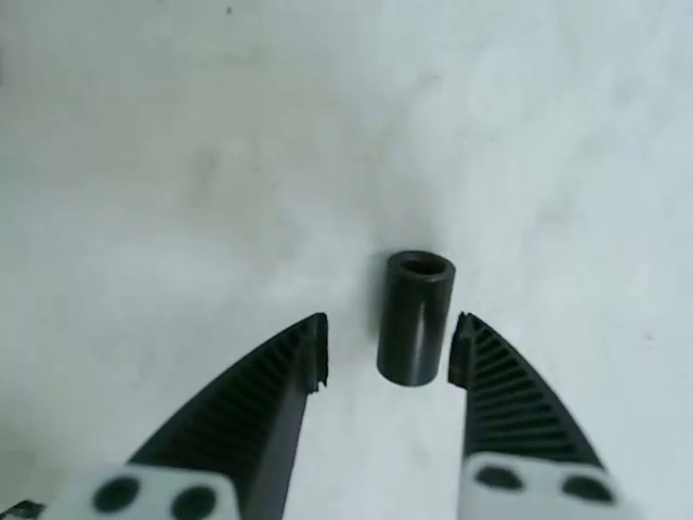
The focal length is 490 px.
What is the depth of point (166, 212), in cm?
14.2
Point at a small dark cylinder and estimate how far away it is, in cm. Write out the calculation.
Position in the image: (415, 268)
Edges: (407, 386), (422, 251)
Size in the image = √((422 - 407)² + (386 - 251)²) = 136 px
Physical size ≈ 4.0 cm
Depth = focal length × physical size / size in the image = 490 × 4.0 / 136 = 14.4 cm
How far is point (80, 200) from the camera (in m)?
0.141
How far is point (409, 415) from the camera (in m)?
0.177
